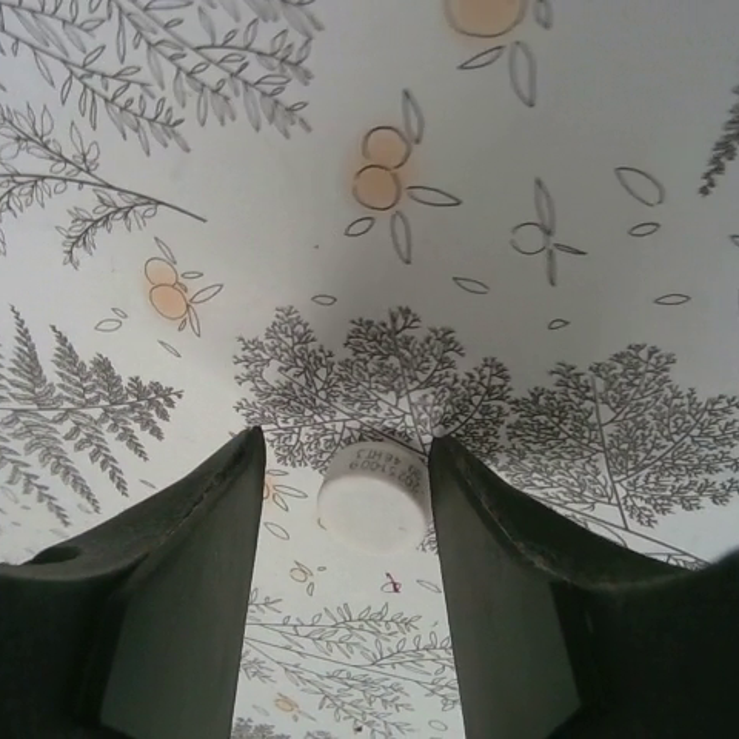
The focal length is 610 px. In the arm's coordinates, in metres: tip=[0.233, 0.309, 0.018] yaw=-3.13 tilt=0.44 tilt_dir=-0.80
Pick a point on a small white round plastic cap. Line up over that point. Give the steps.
Small white round plastic cap: at (373, 496)
Where the gripper would land: (353, 429)
Error right in the picture ≈ 0.009 m
Error up in the picture ≈ -0.010 m
Picture right, in the arm's axes = (cos(yaw), sin(yaw)) = (cos(-3.13), sin(-3.13)) = (-1.000, -0.012)
Picture up, in the arm's axes = (-sin(yaw), cos(yaw)) = (0.012, -1.000)
Move = error right · picture right + error up · picture up = 0.009 · (-1.000, -0.012) + (-0.010) · (0.012, -1.000) = (-0.009, 0.010) m
Goal = tip + move = (0.233, 0.309) + (-0.009, 0.010) = (0.224, 0.319) m
Distance to move = √((-0.009)² + 0.010²) = 0.013 m
Lined up before the move (within 0.02 m)? 0.013 < 0.02, so yes
